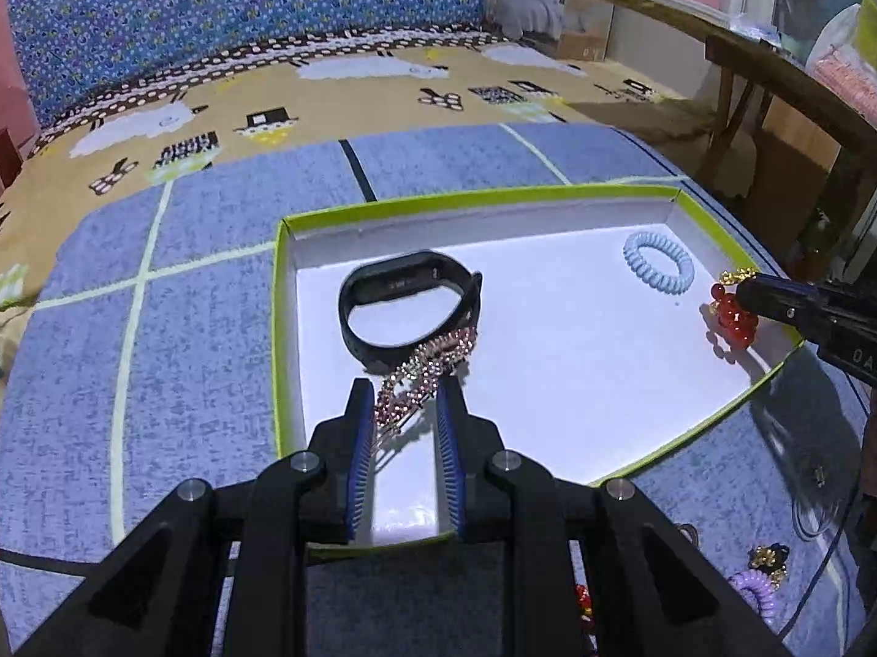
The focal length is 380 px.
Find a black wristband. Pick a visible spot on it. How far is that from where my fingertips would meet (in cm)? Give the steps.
Where the fingertips would meet: pixel (402, 389), depth ≈ 13.1 cm
Black wristband: pixel (407, 275), depth ≈ 18.0 cm
Forward = object depth - fingertip depth = 18.0 - 13.1 = 4.9 cm
Right of the fingertips ≈ 0.2 cm
Down from the fingertips ≈ -4.2 cm
Straight-line distance = √(forward² + right² + down²) = √(4.9² + 0.2² + (-4.2)²) = 6.5 cm
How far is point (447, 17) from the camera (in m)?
1.15
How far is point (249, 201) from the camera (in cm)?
24.8
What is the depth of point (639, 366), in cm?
15.7
